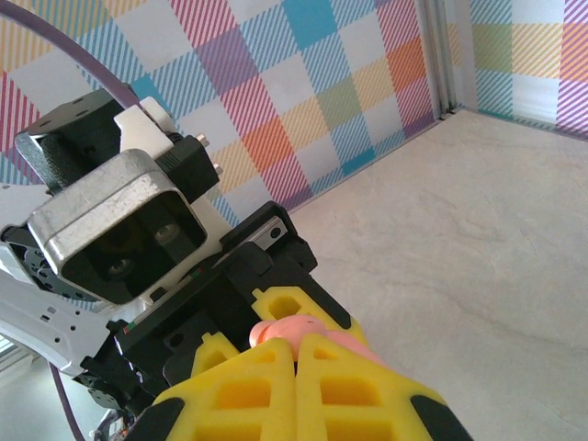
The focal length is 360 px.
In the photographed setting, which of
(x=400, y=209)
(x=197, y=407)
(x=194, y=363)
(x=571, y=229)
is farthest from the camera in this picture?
(x=400, y=209)

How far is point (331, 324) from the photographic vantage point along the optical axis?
0.435 ft

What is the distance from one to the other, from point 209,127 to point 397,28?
1.411ft

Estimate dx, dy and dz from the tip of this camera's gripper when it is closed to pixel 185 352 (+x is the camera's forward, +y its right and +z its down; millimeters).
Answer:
(44, -41, 14)

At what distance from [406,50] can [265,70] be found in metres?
0.315

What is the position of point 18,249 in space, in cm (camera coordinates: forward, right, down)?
(24.0, -18.2, 1.9)

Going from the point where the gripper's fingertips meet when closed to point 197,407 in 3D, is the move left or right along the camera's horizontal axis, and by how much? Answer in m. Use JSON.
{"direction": "left", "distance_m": 0.017}

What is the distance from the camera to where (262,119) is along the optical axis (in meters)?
0.704

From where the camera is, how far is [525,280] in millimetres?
434

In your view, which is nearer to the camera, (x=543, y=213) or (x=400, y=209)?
(x=543, y=213)

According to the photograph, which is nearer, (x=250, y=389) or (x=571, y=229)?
(x=250, y=389)

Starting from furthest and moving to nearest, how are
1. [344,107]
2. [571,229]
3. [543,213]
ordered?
[344,107], [543,213], [571,229]

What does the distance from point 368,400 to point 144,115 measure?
12.1cm

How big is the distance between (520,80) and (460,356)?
52.8cm

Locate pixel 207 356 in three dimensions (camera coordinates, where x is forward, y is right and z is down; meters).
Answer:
(0.131, -0.030, 0.049)

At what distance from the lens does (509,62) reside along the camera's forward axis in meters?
0.648

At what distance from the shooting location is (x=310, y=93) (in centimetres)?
71.6

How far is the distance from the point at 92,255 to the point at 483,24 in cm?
78.2

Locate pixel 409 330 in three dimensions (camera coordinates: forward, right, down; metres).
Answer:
(0.445, 0.148, 0.134)

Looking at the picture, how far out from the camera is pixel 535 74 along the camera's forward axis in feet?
2.023

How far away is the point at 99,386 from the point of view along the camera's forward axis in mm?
411

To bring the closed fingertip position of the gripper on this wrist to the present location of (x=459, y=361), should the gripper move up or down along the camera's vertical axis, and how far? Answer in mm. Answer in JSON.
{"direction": "down", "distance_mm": 119}

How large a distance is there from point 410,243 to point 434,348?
0.178m

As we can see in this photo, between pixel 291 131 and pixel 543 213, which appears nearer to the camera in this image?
pixel 543 213

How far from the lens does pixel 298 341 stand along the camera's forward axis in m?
0.092

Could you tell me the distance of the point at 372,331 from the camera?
0.464 m

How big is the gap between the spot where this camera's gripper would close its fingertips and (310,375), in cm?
2.3
